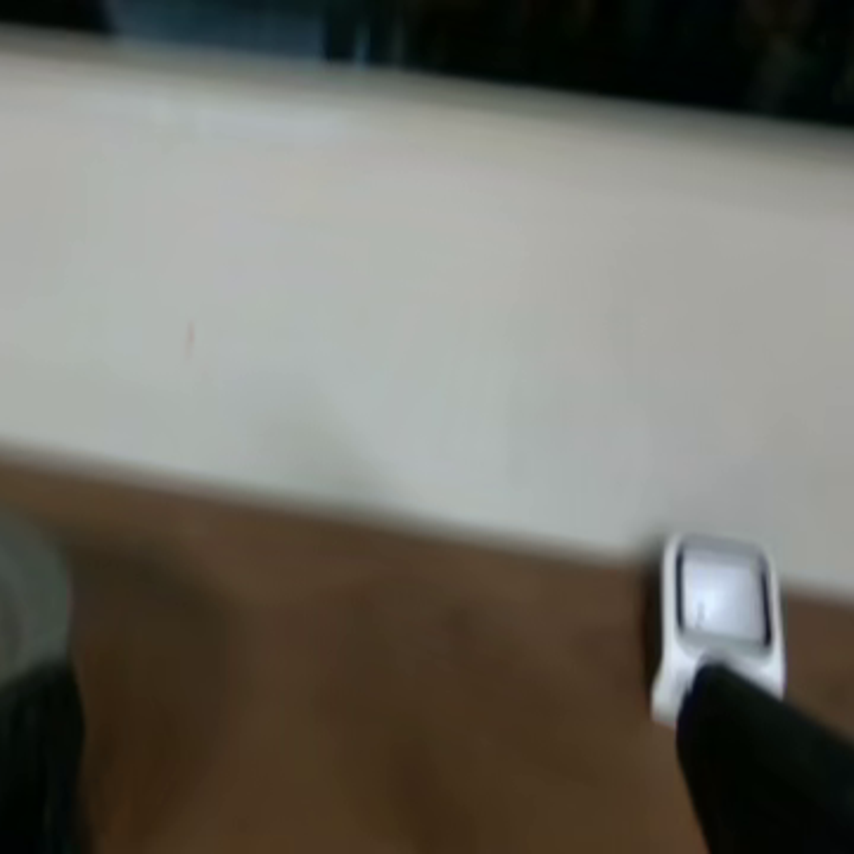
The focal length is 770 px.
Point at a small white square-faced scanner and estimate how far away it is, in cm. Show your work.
Location: (719, 591)
Edges: (660, 629), (781, 629)
Size in the image = 781 - 660 = 121 px
Real size: about 9.1 cm
Distance from the camera = focal length * real size / size in the image = 770 * 9.1 / 121 = 57.9 cm
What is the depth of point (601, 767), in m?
0.568
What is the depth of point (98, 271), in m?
0.617
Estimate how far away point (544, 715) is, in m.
0.598
